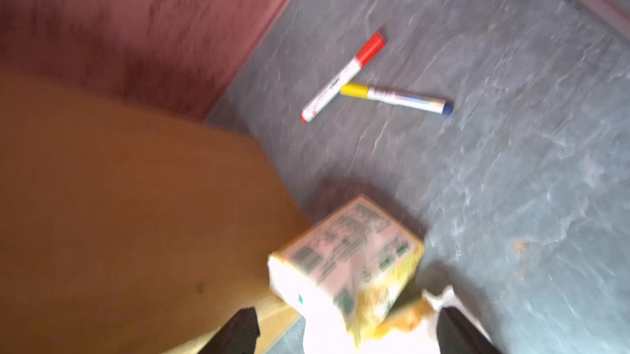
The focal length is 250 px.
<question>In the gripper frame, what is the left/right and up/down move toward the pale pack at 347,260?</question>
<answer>right: 1 mm, then down: 61 mm</answer>
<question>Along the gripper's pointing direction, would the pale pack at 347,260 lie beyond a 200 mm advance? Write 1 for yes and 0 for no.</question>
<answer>0</answer>
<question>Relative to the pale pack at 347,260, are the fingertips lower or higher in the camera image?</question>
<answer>lower</answer>
